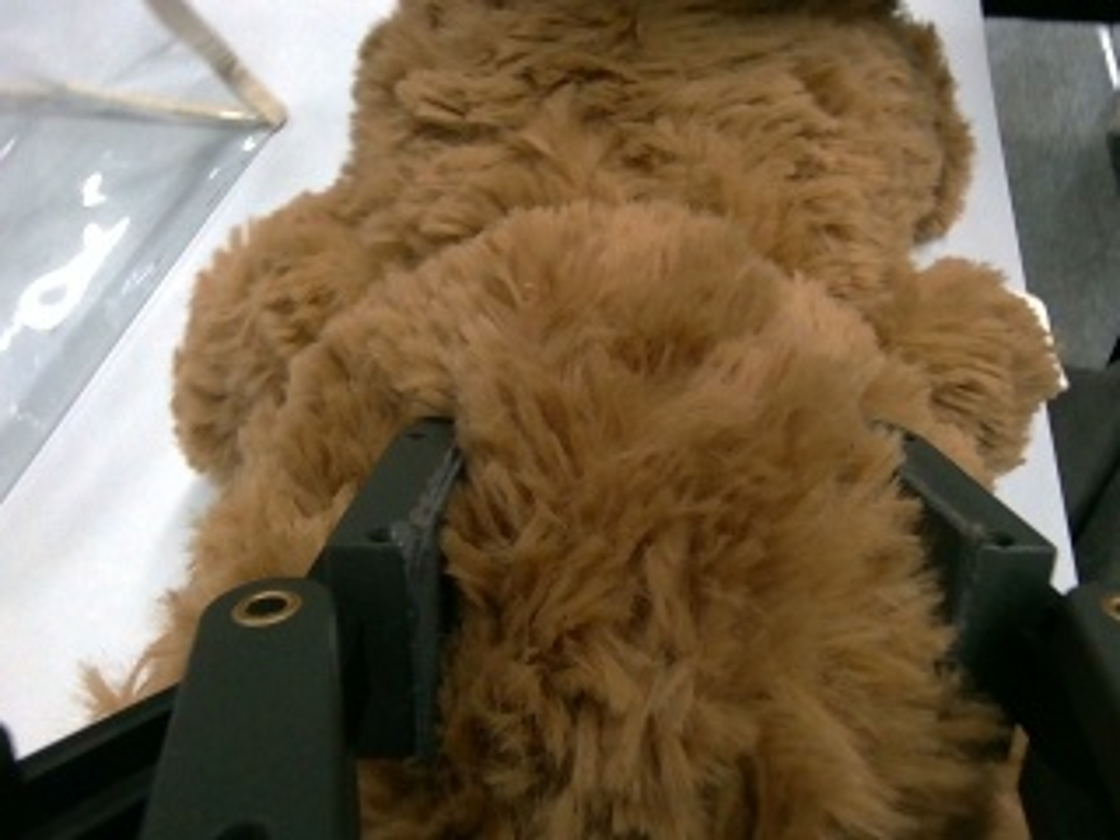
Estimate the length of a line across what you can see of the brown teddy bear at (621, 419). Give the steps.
True size: about 19.7 cm
Endpoints: (173, 419), (1030, 419)
Apparent size = 1030 - 173 = 857 px
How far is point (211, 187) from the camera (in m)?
0.293
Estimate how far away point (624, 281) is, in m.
0.099
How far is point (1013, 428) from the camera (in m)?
0.161
